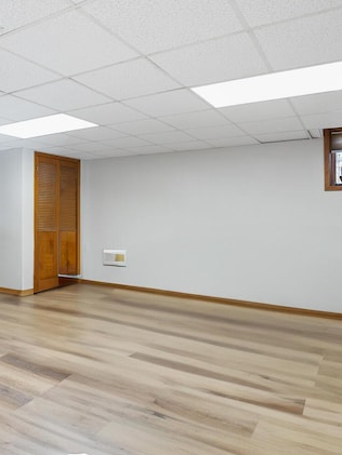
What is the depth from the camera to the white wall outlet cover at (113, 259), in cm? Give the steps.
Opposite edges: (103, 258), (126, 258)
Actual size across the line of sight ≈ 42.4 cm
Apparent size = 126 - 103 = 23 px
Focal length ≈ 360 px
Depth = focal length * actual size / apparent size = 360 * 42.4 / 23 = 663.7 cm
